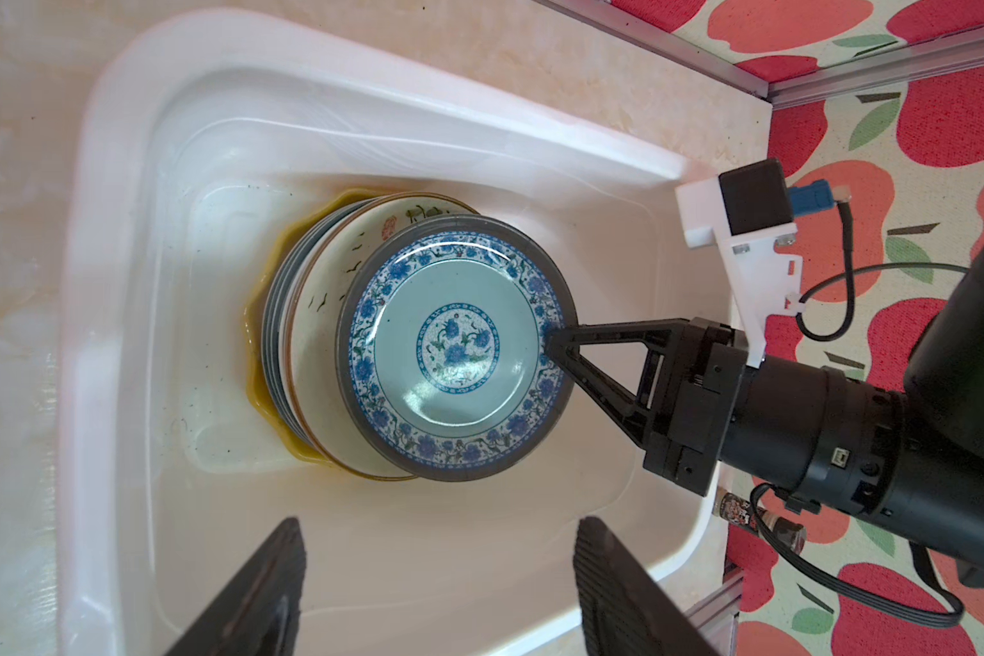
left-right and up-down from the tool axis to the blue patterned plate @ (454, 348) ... right 0.2 inches, down 1.9 inches
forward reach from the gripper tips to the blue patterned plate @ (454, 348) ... 5.6 inches
